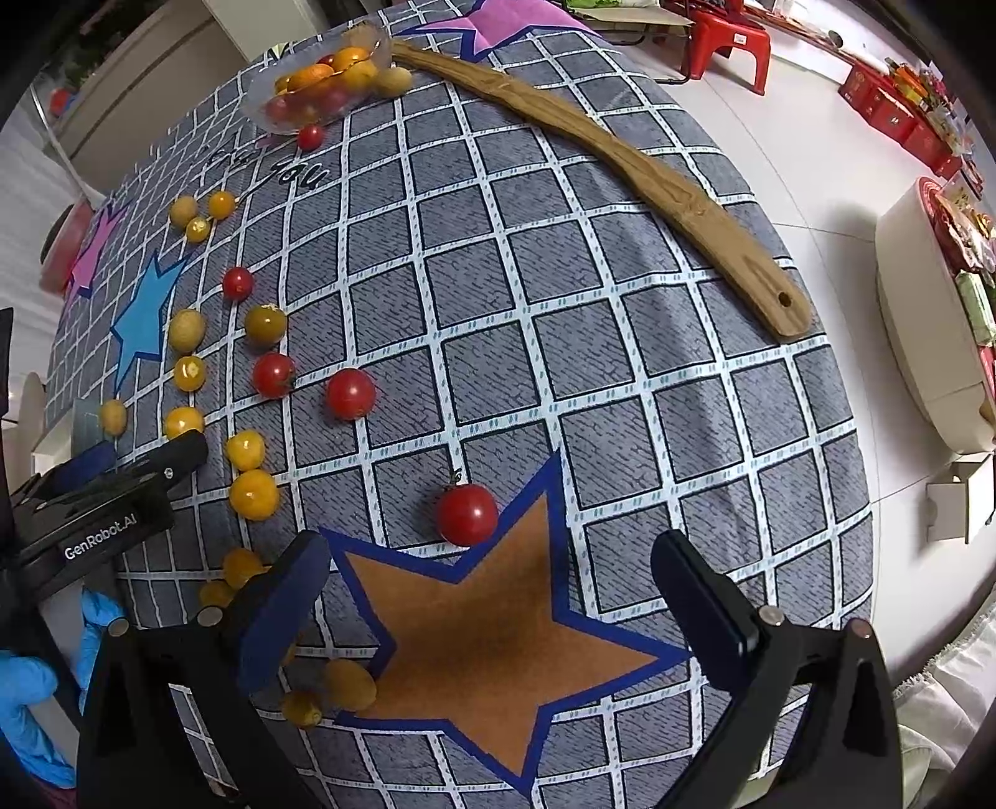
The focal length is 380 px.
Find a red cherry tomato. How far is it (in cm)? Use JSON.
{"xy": [350, 394], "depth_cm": 14.4}
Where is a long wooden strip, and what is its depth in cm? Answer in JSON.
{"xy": [676, 198], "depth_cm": 14.4}
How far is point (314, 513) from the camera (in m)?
0.15
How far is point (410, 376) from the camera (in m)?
0.16
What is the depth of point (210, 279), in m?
0.19
